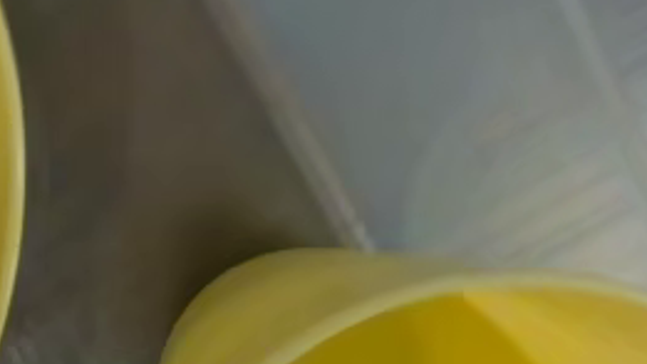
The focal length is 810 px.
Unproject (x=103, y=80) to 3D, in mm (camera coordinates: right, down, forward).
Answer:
(-43, -20, 153)

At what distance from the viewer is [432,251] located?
18.1 centimetres

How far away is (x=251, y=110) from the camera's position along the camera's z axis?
0.538 feet

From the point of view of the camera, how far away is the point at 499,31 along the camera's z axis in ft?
0.59

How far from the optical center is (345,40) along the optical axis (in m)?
0.17

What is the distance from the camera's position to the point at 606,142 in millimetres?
191

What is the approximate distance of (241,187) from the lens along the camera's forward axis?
16.5 cm

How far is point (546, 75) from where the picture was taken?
7.26 inches

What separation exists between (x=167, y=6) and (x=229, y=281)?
55 millimetres

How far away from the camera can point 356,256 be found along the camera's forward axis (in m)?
0.17

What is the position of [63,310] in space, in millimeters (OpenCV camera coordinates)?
(-52, 26, 156)

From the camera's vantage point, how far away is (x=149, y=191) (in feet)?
0.52

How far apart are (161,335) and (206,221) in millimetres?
26

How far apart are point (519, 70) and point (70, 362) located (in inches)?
4.40

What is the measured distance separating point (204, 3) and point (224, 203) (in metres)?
0.04

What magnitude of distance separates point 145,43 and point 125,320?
0.184ft

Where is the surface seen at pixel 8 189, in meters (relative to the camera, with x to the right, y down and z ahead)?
(-0.035, 0.001, 0.086)

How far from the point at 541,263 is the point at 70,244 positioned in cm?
10.4
